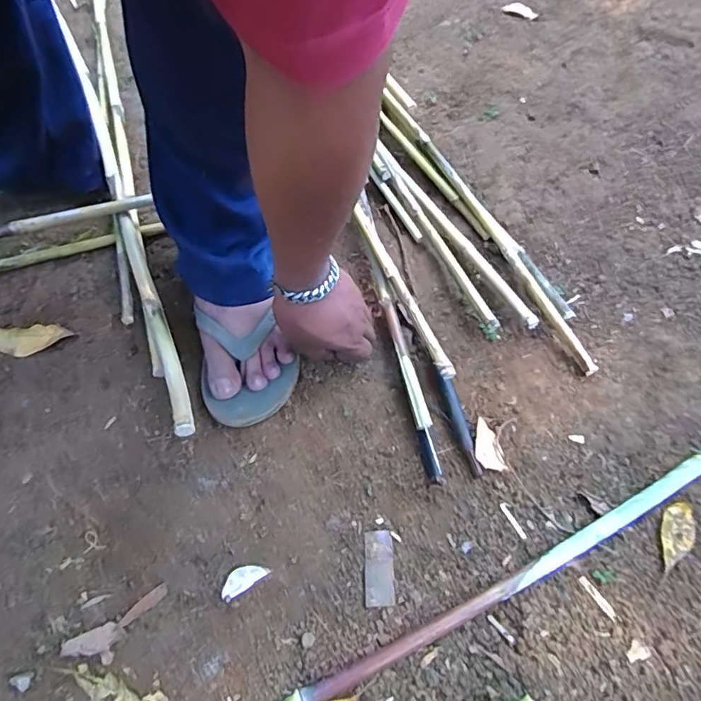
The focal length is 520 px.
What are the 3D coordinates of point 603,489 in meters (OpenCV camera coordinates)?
(0.255, 0.140, 0.523)

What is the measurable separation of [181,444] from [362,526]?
203 millimetres

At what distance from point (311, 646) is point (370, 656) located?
2.01 inches

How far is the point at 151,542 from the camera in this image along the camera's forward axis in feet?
1.628

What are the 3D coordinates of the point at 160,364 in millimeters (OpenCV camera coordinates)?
(-203, 15, 555)

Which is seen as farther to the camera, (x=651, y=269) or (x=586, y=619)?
(x=651, y=269)

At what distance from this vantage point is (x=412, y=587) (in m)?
0.479

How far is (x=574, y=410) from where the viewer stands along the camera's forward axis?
21.80 inches

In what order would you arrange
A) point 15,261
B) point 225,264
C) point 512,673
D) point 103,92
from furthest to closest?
point 103,92 > point 15,261 > point 225,264 > point 512,673

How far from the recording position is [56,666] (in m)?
0.448

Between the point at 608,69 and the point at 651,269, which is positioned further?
the point at 608,69

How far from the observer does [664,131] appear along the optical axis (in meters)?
0.798

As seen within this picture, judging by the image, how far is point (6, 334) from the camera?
0.587m

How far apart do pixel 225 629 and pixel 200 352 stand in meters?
0.283

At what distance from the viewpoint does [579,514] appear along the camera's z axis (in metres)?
0.512

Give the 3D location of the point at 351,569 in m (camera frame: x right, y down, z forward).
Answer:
(0.001, 0.204, 0.484)

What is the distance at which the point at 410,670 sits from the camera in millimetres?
445

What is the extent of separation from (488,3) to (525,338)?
72.5cm

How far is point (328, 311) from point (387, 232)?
0.773ft

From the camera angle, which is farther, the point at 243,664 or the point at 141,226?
the point at 141,226

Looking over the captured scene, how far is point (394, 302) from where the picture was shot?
0.598 metres

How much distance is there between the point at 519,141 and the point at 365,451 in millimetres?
537

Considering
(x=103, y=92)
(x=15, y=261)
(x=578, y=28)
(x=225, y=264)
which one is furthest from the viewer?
(x=578, y=28)
